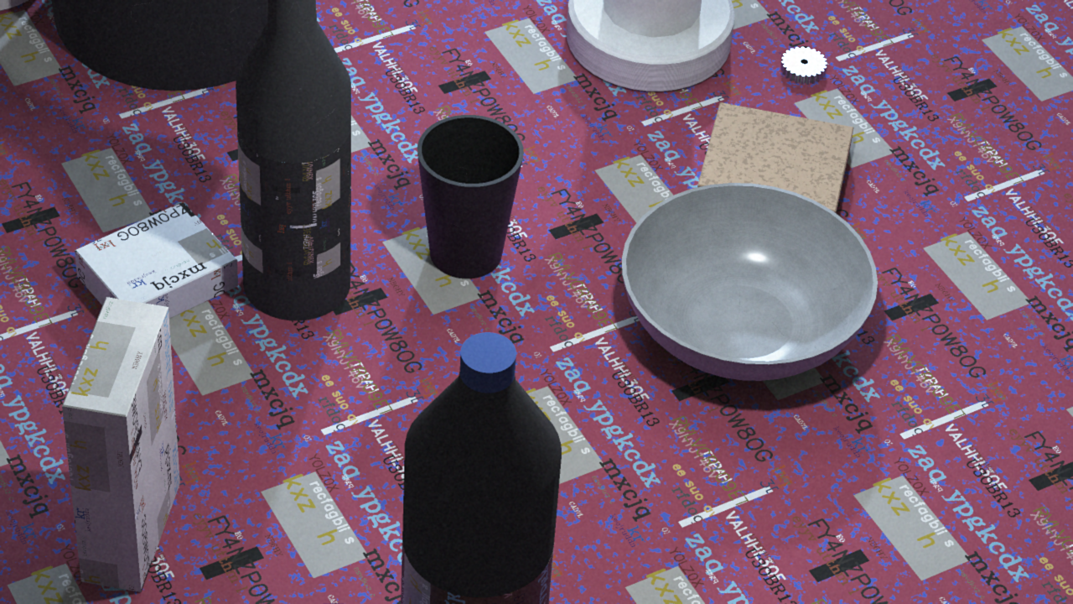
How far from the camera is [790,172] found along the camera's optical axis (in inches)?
78.94

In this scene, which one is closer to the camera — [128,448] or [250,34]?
[128,448]

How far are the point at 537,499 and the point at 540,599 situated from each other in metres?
0.098

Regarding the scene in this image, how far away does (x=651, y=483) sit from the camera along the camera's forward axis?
1820mm

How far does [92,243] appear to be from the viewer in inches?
75.31

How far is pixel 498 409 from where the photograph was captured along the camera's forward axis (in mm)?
1477

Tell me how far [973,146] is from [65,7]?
695mm

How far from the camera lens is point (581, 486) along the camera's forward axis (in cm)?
181.5

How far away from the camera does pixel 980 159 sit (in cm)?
206.2

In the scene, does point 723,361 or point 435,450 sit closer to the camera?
point 435,450

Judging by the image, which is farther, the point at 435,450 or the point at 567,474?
the point at 567,474

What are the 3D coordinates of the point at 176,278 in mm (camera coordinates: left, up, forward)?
(250, 17, 1893)

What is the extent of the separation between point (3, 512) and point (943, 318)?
26.35 inches

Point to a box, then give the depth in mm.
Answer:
(159,262), 1903 mm

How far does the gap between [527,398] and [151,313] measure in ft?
0.961

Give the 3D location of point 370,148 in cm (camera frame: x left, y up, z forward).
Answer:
(12.4, 11.4, 203.6)

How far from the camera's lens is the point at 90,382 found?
1632 mm

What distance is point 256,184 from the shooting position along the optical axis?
1.826 metres
